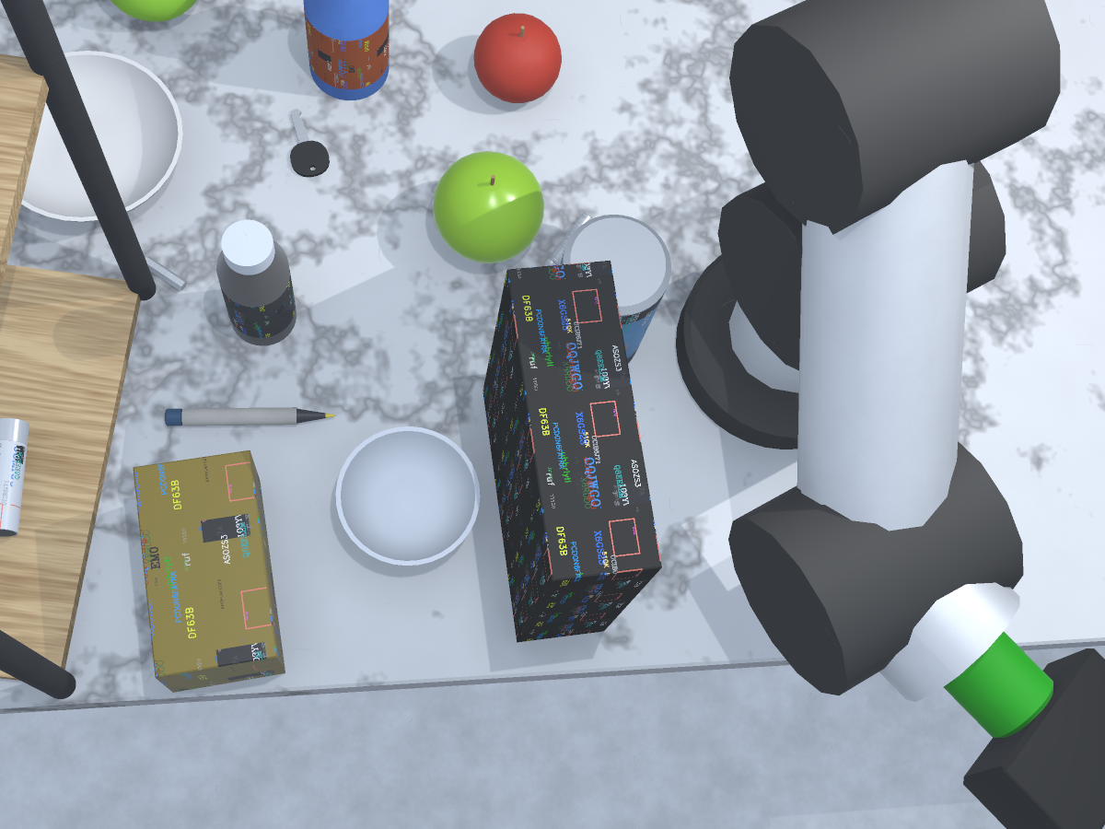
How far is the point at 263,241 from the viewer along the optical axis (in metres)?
0.830

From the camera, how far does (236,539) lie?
0.817m

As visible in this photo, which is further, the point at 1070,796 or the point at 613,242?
the point at 613,242

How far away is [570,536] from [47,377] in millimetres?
391

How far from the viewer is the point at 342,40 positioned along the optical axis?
3.021ft

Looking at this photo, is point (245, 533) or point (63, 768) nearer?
point (245, 533)

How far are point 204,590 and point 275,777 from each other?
3.303ft

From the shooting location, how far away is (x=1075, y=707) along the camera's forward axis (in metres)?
0.760

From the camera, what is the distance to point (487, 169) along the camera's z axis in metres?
0.913

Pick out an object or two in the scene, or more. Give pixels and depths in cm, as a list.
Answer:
- key (307, 151): 97.3 cm

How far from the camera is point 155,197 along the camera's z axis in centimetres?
95.4

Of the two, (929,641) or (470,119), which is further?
(470,119)

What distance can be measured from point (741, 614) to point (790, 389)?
150 millimetres

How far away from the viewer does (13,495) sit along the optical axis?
2.798 ft

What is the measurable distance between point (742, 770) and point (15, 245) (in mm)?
1203

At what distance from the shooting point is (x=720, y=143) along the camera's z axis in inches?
39.97

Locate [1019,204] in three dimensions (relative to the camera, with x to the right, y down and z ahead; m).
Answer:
(0.341, -0.153, 1.027)

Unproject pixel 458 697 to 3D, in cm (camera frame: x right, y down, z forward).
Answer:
(-12.0, 36.1, 179.4)
